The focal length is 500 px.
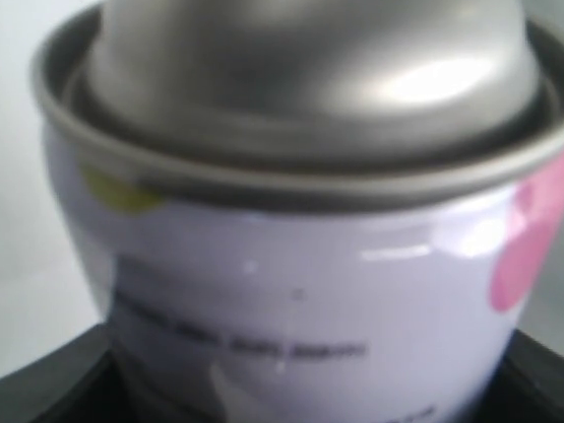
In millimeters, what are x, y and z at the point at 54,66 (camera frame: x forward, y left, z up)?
(215, 96, 61)

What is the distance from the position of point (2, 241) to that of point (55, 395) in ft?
0.470

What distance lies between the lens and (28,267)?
201mm

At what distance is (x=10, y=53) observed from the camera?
20.4 cm

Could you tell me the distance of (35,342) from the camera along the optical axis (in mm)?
201

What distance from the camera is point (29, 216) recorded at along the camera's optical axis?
0.203 metres

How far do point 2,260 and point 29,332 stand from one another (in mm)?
30

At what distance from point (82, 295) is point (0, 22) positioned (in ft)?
0.376

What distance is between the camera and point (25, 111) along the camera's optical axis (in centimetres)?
20.6

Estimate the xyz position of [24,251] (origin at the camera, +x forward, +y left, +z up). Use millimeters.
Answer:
(201, 101, -15)

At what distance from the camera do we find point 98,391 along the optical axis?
81 millimetres

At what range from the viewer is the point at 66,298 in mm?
211

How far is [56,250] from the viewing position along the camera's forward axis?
0.210 meters

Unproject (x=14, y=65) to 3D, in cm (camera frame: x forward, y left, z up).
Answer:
(20.4, 10.7, 5.9)

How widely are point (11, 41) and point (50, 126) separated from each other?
3.6 centimetres

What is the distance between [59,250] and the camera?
21.1 cm
